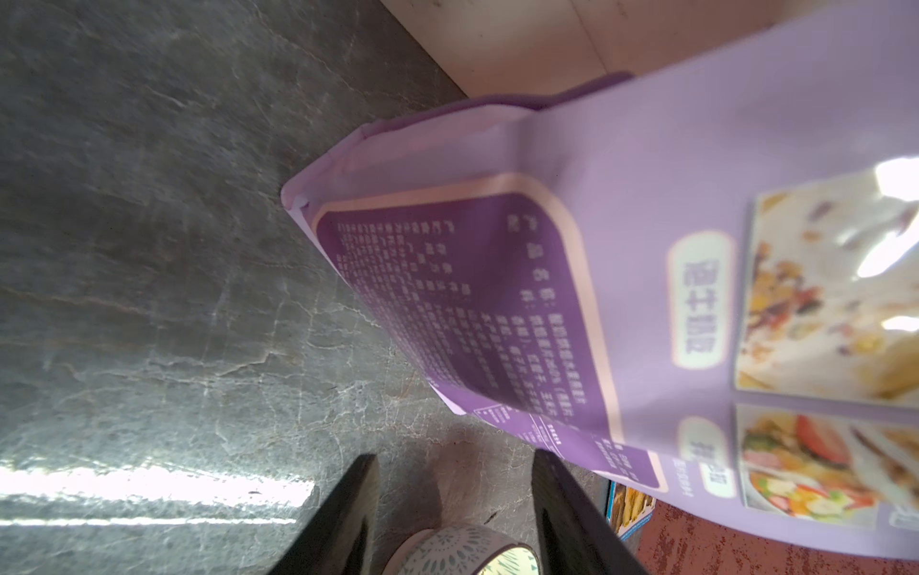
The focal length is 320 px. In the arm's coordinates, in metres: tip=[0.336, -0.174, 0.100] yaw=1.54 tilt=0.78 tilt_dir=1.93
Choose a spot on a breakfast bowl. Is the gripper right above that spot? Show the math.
Breakfast bowl: at (447, 549)
Spot straight below the gripper: (335, 367)
Offset right in the image ≈ 0.037 m
Offset up in the image ≈ -0.096 m
Image right, in the arm's axes = (cos(yaw), sin(yaw)) = (cos(1.54), sin(1.54)) = (0.031, 1.000)
Image up, in the arm's axes = (-sin(yaw), cos(yaw)) = (-1.000, 0.031)
Move = offset right · image right + offset up · image up = 0.037 · (0.031, 1.000) + (-0.096) · (-1.000, 0.031) = (0.097, 0.034) m
Goal = tip + move = (0.336, -0.174) + (0.097, 0.034) = (0.433, -0.140) m
Length of the move = √(0.097² + 0.034²) = 0.103 m
Lined up (within 0.02 m)? 0.103 ≥ 0.02, so no
